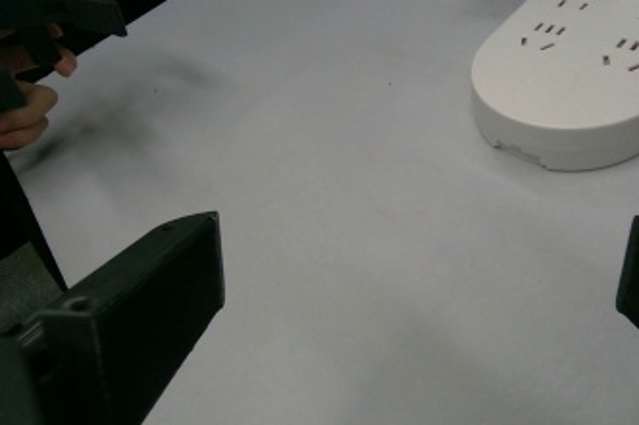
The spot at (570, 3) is 1.2 inches above the table.
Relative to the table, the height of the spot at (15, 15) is 4.0 inches.
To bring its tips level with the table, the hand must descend 3.2 inches.
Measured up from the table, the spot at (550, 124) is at 1.2 inches.
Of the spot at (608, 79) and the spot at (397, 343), the spot at (397, 343) is lower.
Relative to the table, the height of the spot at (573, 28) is 1.2 inches.
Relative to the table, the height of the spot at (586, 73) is 1.2 inches.
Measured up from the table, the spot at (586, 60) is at 1.2 inches.
